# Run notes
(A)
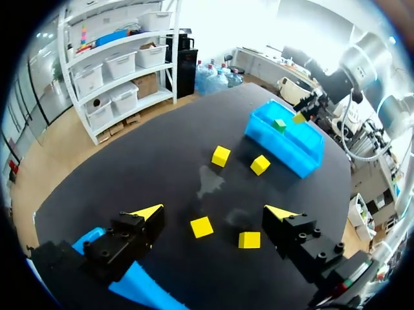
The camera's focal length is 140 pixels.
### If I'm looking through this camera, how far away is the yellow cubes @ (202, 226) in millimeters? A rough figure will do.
200 millimeters from the camera.

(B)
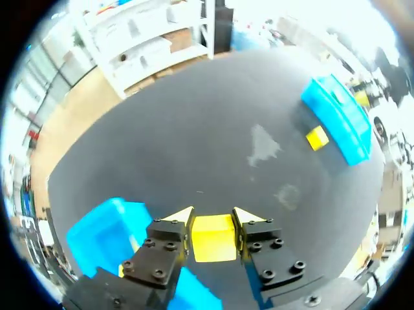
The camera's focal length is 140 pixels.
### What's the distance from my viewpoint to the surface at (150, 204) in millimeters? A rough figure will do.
Somewhere near 186 millimeters.

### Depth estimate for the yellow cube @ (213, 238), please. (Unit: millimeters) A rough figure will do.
The yellow cube @ (213, 238) sits about 89 millimeters away.

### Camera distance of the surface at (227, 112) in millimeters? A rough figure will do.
I'd estimate 238 millimeters.

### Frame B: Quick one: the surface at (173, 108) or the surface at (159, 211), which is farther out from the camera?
The surface at (173, 108) sits farther back.

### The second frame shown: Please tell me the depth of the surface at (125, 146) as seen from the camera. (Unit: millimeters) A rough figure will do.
The surface at (125, 146) sits about 213 millimeters away.

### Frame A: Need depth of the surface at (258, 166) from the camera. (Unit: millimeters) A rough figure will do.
Close to 293 millimeters.

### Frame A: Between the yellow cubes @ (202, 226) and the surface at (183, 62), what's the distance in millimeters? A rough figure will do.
About 1696 millimeters apart.

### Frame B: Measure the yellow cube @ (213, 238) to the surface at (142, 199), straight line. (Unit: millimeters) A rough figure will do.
~149 millimeters

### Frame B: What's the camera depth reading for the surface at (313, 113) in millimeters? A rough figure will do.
I'd estimate 252 millimeters.

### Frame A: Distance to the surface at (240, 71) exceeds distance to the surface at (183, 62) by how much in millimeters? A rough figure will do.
The surface at (240, 71) is 435 millimeters farther back.

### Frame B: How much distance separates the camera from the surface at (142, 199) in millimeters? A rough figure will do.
I'd estimate 187 millimeters.

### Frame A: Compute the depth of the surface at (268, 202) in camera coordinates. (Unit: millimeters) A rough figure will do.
Roughly 271 millimeters from the viewpoint.

